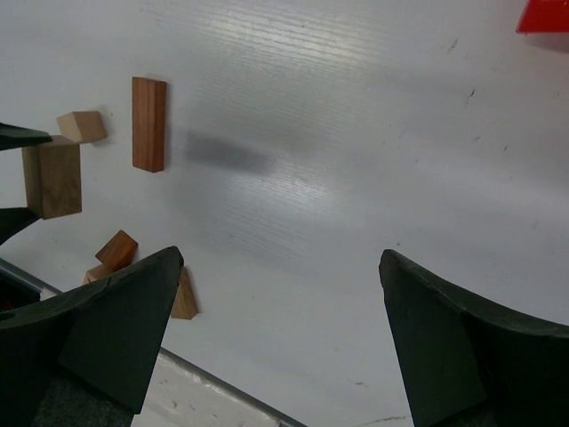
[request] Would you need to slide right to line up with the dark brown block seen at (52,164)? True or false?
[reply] false
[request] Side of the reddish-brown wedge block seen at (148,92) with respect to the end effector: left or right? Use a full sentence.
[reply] Relative to my fingers, the reddish-brown wedge block seen at (148,92) is on my left.
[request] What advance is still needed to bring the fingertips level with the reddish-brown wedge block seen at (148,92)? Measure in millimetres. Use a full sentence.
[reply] Only counting the approach direction, the reddish-brown wedge block seen at (148,92) is forward of the fingertip plane by 212 mm.
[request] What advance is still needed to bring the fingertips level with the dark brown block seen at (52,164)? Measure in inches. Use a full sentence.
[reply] In the gripper's forward direction, the gap from the tips to the dark brown block seen at (52,164) measures 4.3 in.
